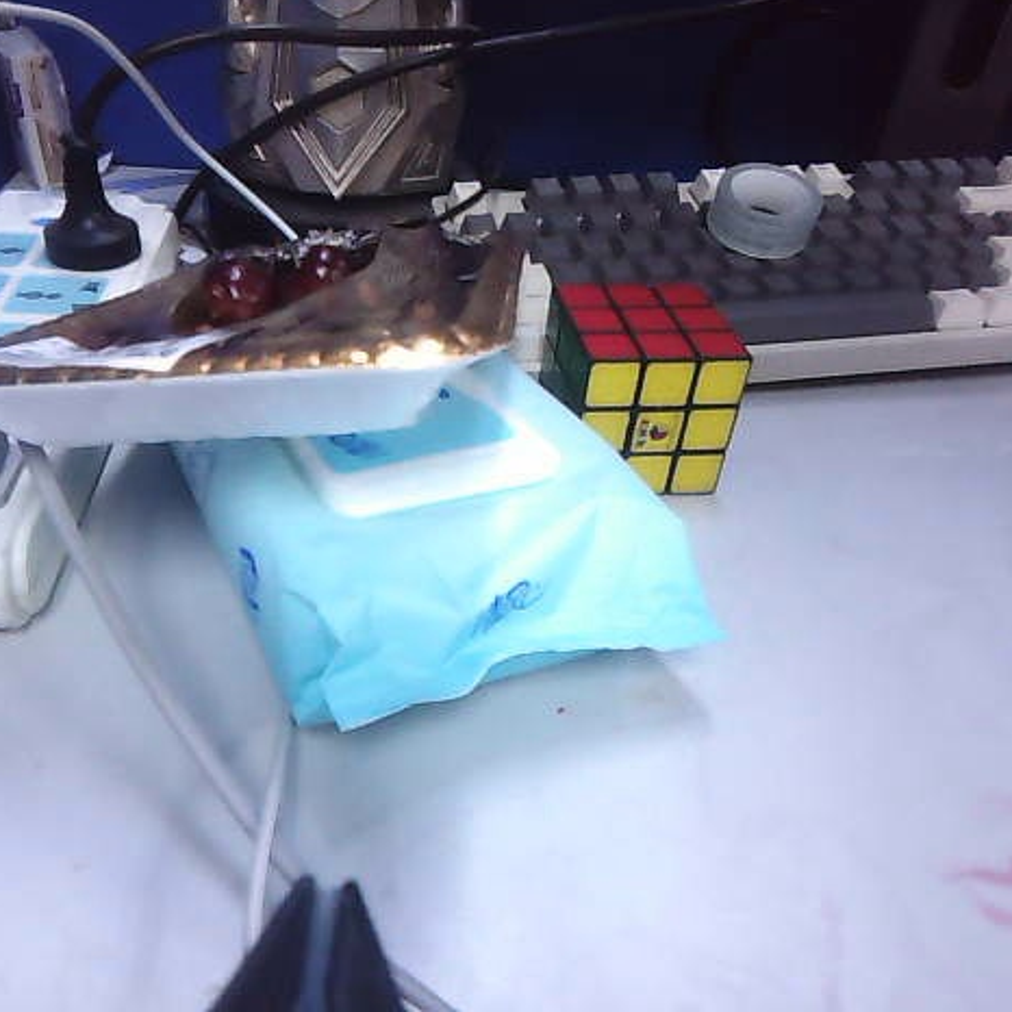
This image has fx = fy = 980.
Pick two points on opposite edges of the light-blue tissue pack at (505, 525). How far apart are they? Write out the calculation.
Physical span ≈ 11.4 cm
Edge pixels: (247, 598), (646, 486)
Span in the image = √((646 - 247)² + (598 - 486)²) = 414 px
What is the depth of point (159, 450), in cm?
36.1
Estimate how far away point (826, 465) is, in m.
0.367
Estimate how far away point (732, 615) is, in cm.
30.3
